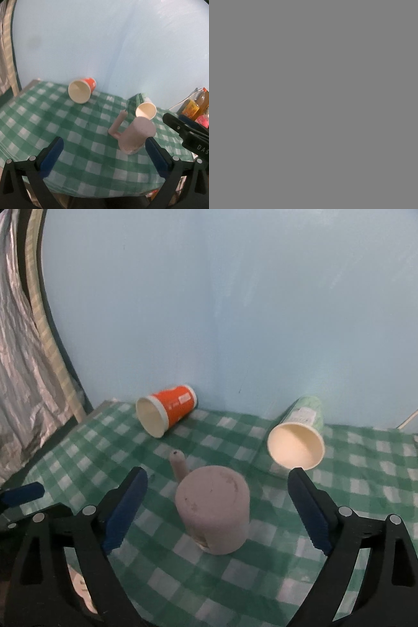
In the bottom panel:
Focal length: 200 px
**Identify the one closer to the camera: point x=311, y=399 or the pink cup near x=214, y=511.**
pink cup near x=214, y=511

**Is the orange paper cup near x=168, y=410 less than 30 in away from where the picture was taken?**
yes

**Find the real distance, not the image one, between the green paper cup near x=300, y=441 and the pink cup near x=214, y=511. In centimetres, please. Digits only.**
23.5

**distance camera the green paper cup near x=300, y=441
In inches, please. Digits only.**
12.8

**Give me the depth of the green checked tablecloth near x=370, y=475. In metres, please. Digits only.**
0.236

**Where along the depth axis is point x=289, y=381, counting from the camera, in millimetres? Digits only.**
346

